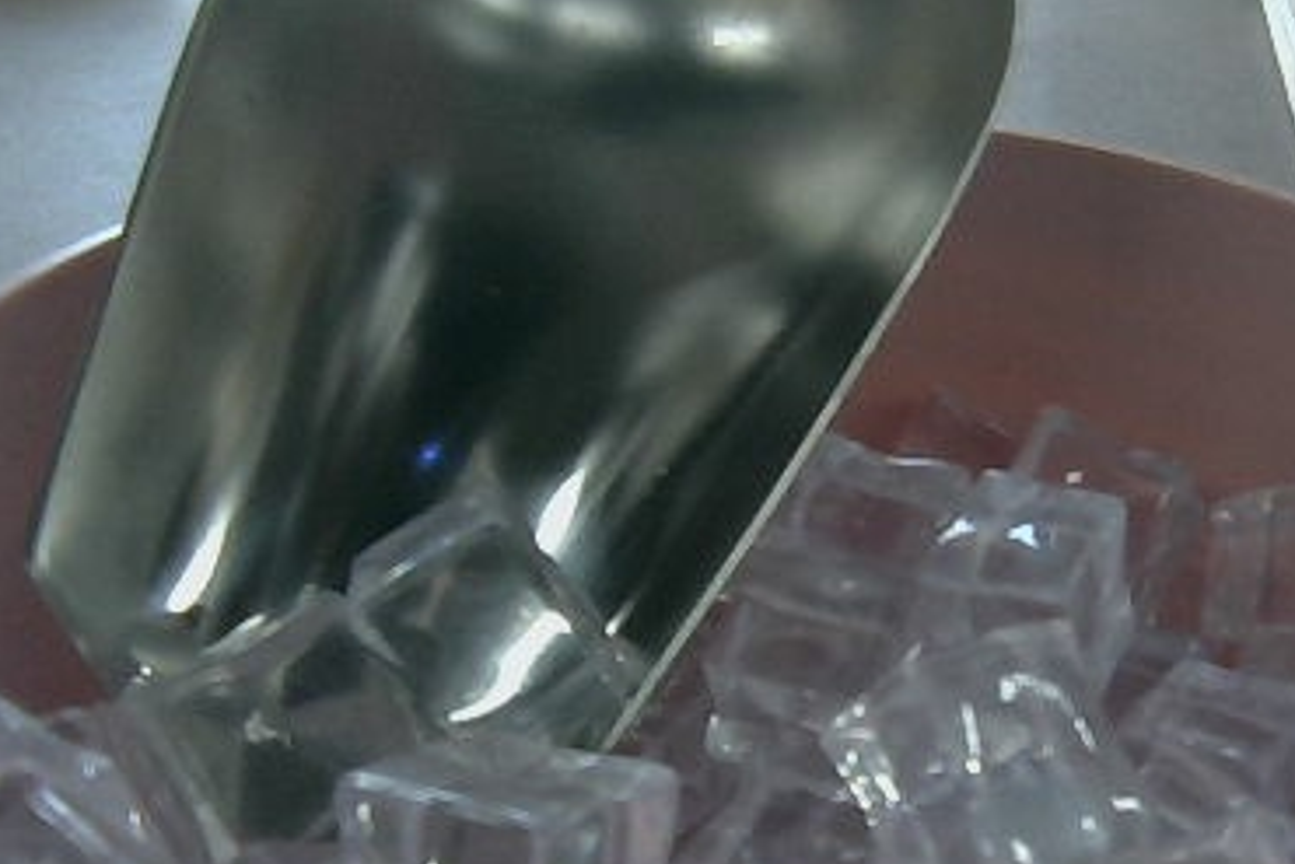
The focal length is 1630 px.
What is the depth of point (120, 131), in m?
0.481
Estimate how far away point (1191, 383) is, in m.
0.242
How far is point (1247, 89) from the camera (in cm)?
54.6
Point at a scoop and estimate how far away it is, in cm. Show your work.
Pixel: (554, 180)
Edges: (124, 234), (936, 234)
Size in the image = 936 − 124 = 812 px
True size ≈ 9.8 cm
Distance from the camera = focal length × true size ÷ size in the image = 1630 × 9.8 ÷ 812 = 19.7 cm
